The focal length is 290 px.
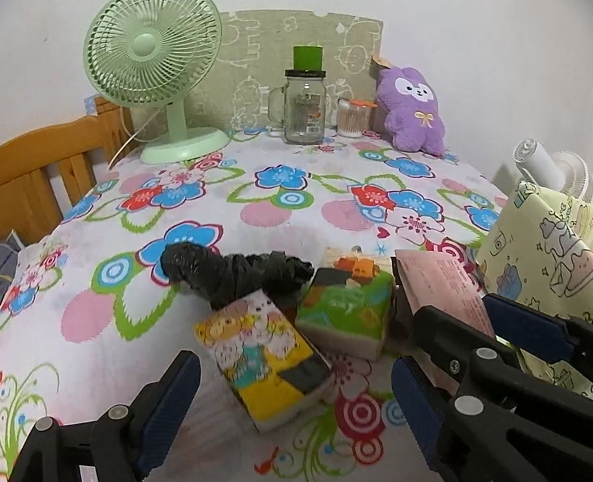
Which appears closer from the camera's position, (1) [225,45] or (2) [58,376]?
(2) [58,376]

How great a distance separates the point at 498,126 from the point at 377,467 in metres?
0.886

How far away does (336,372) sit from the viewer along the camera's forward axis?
156 millimetres

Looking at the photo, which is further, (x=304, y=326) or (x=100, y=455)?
(x=304, y=326)

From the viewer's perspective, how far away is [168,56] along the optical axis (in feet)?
1.029

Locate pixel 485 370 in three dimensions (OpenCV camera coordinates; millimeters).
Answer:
(50, 32, 57)

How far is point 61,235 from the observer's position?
27.6 centimetres

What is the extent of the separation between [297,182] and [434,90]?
50.2 cm

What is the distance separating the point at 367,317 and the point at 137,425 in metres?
0.131

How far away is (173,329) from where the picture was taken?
17.8 cm

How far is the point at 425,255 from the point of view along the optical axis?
146 mm

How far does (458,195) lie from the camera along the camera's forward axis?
369 mm

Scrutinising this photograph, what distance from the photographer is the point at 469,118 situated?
2.048 feet

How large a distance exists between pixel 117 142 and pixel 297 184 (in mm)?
459

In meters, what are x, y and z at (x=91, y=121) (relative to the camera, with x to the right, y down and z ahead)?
(-0.454, -0.289, 0.484)

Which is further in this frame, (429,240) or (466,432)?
(429,240)

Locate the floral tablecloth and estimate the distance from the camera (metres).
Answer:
[291, 214], 0.299 metres

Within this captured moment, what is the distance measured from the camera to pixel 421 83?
51.5 cm
